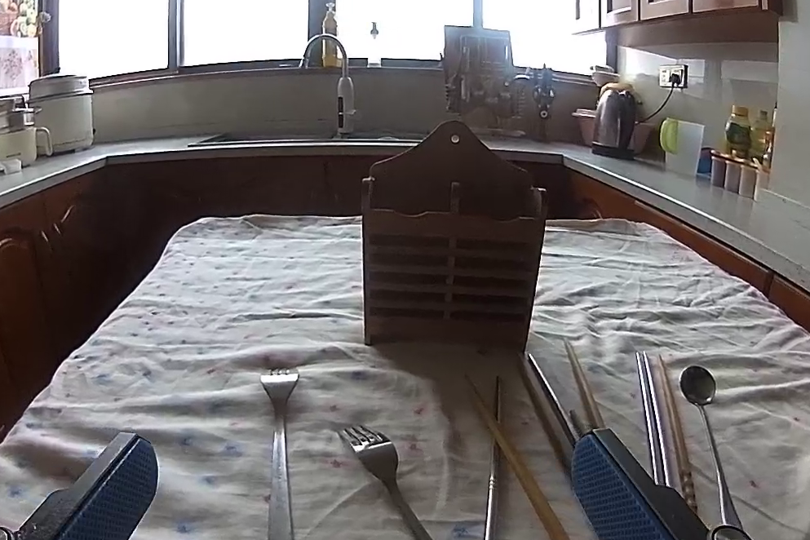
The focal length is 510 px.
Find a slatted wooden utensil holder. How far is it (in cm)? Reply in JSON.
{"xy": [451, 216], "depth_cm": 38.2}
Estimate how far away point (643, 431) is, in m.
0.306
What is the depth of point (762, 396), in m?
0.323
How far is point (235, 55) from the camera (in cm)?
200.4
